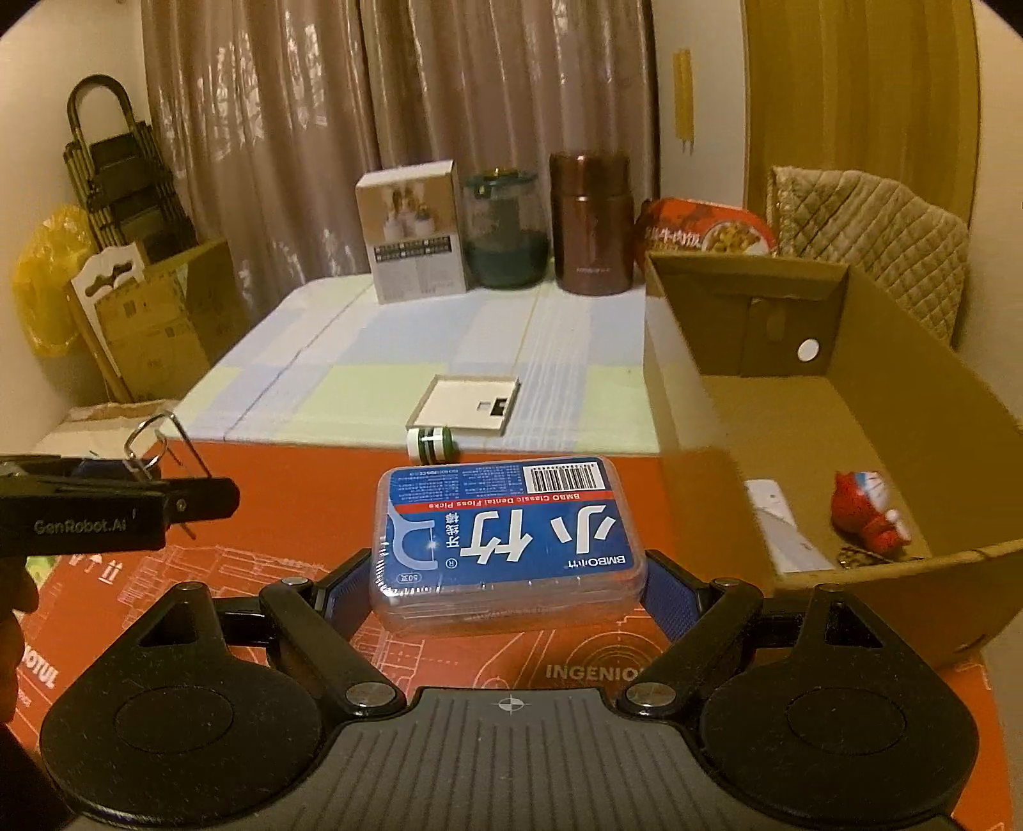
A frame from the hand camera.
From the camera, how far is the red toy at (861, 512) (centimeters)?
Estimated at 25.3 cm.

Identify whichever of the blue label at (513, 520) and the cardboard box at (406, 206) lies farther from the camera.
I'd go with the cardboard box.

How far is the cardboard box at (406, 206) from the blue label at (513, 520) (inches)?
Approximately 22.4 in.

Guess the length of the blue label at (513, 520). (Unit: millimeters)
About 66 mm, I think.

